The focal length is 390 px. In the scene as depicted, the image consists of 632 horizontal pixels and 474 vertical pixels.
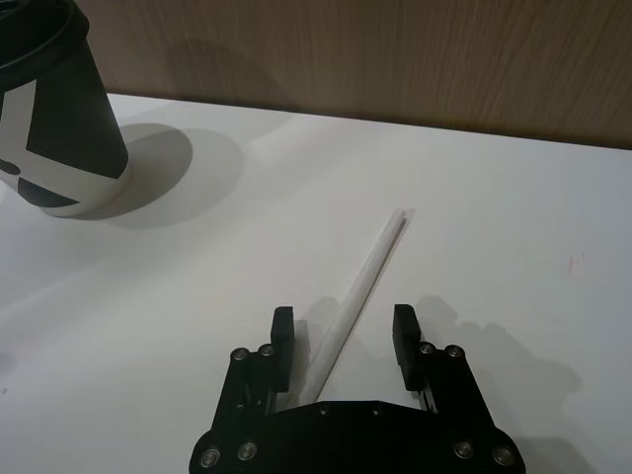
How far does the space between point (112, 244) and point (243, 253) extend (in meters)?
0.077

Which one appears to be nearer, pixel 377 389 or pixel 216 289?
pixel 377 389

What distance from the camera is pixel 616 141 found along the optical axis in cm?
24.9

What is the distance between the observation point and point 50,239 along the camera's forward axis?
0.225 metres

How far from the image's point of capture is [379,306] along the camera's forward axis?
190 mm

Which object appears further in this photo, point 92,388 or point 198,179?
point 198,179

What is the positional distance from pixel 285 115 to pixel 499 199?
15.9 cm

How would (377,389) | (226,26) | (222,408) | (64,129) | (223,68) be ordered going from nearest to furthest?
(222,408) < (377,389) < (64,129) < (226,26) < (223,68)

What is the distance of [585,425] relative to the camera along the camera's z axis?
0.155 meters

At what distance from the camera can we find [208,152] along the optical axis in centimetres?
26.6

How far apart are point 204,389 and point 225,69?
0.723ft

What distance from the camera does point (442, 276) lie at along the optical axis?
0.199m

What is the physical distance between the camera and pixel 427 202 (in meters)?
0.228

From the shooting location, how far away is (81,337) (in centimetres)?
18.6

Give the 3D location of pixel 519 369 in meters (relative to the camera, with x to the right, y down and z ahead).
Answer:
(0.089, 0.058, 0.169)

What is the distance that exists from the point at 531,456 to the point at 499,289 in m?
0.074

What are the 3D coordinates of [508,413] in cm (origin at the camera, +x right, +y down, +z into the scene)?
(7.8, 7.3, 15.9)
